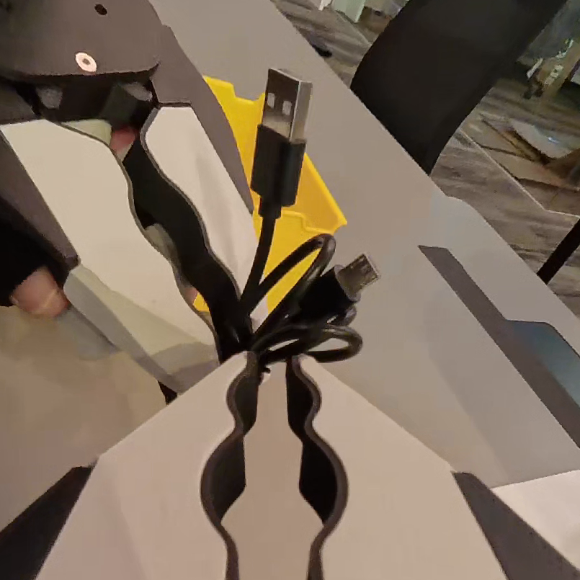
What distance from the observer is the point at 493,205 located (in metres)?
3.198

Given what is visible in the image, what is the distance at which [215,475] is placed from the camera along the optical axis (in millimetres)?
91

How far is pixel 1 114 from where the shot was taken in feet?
0.537

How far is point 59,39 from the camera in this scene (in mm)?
181

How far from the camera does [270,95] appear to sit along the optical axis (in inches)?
5.88

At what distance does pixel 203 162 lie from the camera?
19.7 cm

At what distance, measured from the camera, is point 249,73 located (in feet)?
3.272
